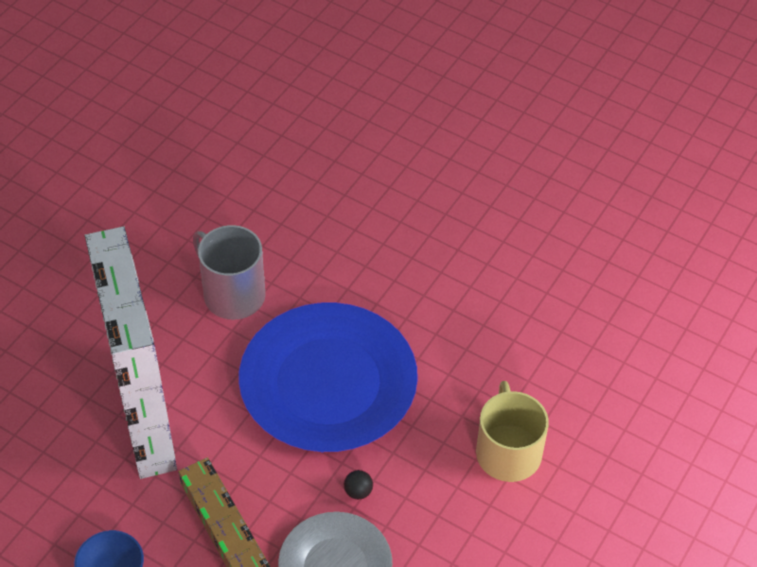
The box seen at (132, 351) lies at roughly 1.8 m from the camera.
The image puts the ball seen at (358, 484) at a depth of 2.0 m.
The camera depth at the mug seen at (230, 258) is 2.2 m.
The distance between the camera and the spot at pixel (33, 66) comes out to 2.5 m.
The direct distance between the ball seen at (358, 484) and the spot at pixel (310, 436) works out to 0.1 m.
